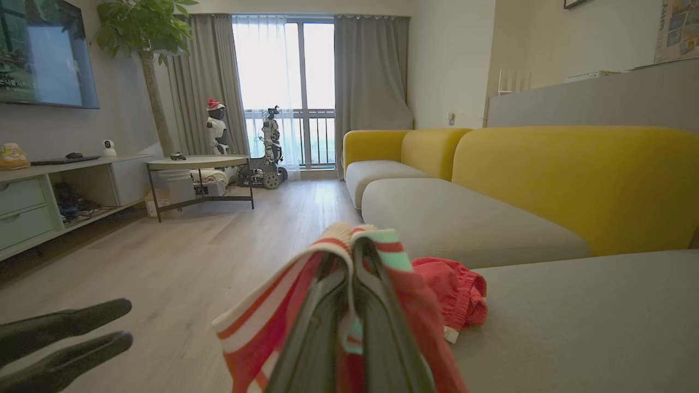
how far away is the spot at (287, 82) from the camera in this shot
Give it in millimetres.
3634

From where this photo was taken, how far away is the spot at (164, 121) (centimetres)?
262.1

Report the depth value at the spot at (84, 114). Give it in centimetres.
204.0

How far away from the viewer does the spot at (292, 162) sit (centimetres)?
390.1

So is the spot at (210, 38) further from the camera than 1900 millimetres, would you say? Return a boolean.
true

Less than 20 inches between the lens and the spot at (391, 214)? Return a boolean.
false

